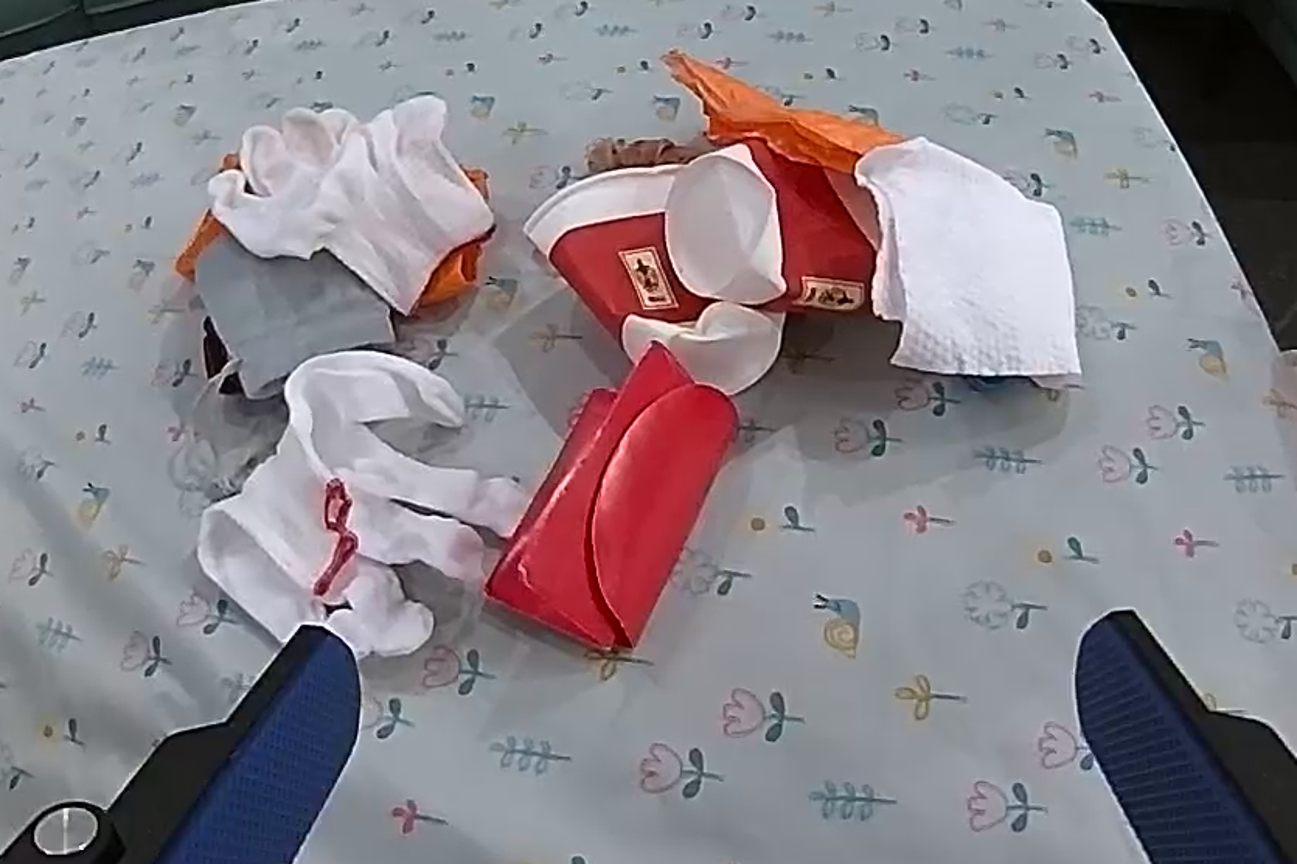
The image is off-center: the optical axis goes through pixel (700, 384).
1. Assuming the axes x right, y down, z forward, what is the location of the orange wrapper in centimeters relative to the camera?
(2.6, -8.9, 34.9)
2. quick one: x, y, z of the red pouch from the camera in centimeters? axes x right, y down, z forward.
(-3.1, 4.8, 28.4)
